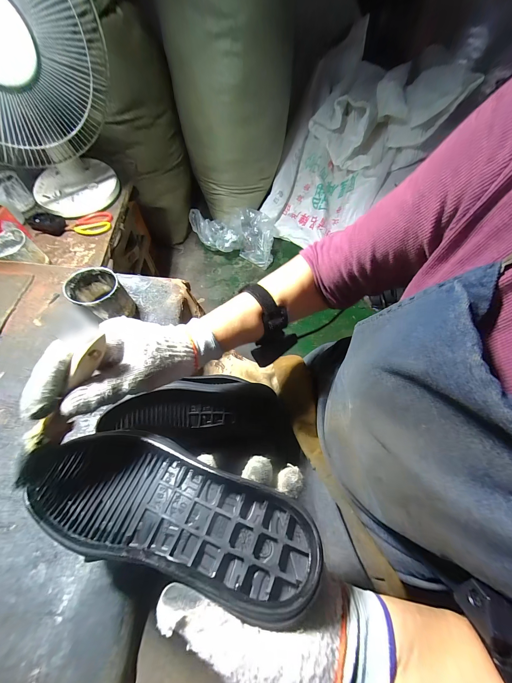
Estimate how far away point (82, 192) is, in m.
0.747
